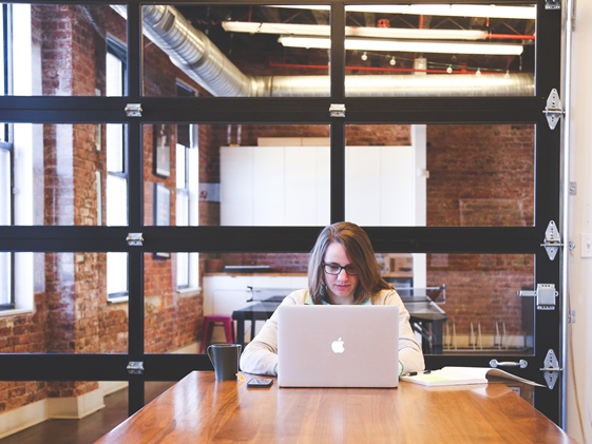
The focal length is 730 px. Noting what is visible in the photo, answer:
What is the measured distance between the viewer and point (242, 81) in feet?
11.8

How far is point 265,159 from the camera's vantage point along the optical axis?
149 inches

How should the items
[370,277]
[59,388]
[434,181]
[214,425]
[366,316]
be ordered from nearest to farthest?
1. [214,425]
2. [366,316]
3. [370,277]
4. [434,181]
5. [59,388]

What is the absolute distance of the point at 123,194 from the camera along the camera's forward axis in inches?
144

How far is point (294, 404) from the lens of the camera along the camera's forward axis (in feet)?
6.73

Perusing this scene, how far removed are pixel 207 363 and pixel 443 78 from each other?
1854 millimetres

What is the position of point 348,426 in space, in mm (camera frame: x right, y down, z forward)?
(130, 504, 1793)

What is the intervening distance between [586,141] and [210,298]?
2.02 meters

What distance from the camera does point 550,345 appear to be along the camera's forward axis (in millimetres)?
3423

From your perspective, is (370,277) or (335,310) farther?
(370,277)

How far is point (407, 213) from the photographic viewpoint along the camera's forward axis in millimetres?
3587

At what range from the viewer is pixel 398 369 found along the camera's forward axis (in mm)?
2303

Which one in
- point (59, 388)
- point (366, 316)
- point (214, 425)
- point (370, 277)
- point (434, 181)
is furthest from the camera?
point (59, 388)

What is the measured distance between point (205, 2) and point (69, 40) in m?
0.98

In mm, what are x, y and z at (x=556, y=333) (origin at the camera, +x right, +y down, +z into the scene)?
(1243, 534, 3418)

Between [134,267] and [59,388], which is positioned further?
[59,388]

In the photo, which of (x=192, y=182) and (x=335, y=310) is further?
(x=192, y=182)

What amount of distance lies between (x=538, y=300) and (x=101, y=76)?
264 cm

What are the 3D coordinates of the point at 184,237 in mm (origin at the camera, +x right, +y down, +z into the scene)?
(-544, 77, 3603)

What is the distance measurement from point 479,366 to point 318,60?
1.68 meters

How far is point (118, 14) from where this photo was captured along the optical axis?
367 cm

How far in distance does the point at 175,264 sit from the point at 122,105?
81cm

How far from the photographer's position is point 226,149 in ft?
11.9
